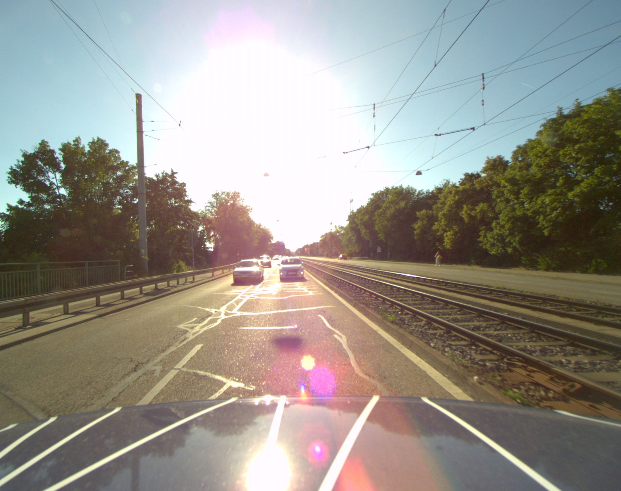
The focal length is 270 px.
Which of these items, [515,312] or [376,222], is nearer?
[515,312]

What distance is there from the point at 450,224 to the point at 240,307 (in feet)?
119

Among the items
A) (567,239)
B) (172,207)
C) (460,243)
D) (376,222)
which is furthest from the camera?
(376,222)

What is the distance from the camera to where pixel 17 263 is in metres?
12.8

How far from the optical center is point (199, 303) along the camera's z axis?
32.3 ft

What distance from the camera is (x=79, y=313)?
25.0 feet

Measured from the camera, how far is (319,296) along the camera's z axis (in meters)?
12.7

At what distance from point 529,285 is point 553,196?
908 cm

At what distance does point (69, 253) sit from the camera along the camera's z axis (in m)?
15.5

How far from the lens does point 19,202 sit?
1635cm

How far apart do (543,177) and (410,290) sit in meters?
19.4

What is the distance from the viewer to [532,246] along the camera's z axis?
81.3 ft

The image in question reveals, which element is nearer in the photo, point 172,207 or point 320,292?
point 320,292

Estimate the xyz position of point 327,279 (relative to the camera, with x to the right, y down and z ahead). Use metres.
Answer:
(1.12, 2.56, 20.68)

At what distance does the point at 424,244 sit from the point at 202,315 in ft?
141

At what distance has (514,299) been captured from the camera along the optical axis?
10868 mm

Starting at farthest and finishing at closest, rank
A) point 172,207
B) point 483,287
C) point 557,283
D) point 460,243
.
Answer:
point 460,243 → point 172,207 → point 557,283 → point 483,287

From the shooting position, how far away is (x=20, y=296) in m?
9.38

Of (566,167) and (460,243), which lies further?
(460,243)

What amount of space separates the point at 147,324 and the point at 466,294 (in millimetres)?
12117

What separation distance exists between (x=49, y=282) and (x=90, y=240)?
7.24 metres

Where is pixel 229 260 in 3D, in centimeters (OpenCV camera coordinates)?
(-1824, 349, 5967)

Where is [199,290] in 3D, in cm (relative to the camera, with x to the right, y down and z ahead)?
(-592, 240, 1393)
